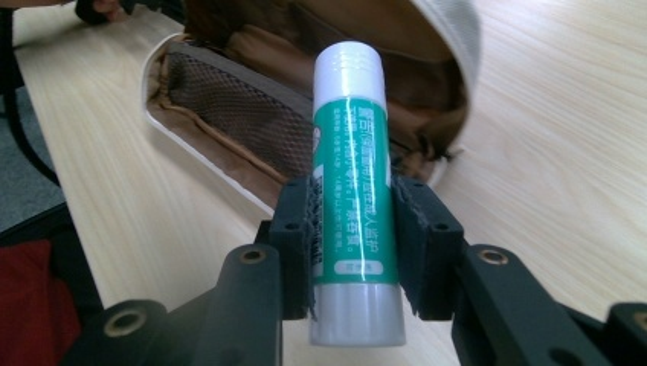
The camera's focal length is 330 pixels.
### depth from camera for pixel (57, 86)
Roughly 30.0 centimeters.

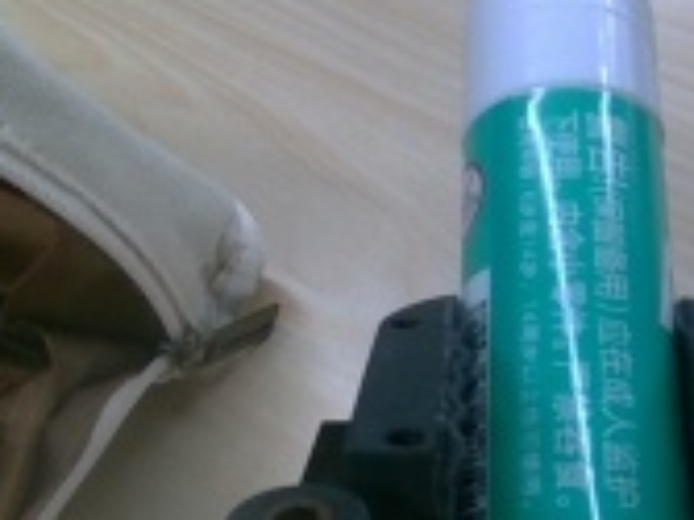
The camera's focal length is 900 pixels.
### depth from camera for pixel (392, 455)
Roughly 7.2 centimeters.

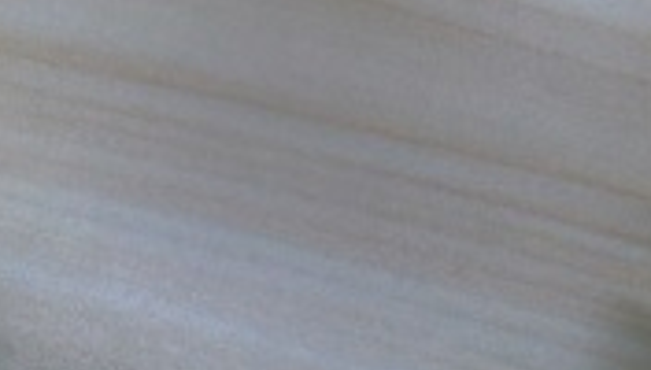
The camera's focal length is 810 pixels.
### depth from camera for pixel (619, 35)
Roughly 12.9 centimeters.

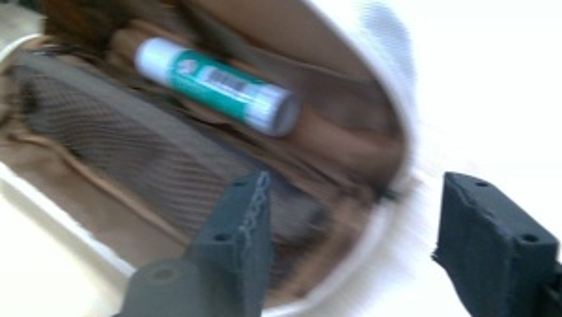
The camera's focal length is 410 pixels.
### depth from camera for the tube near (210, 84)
Roughly 21.5 centimeters.

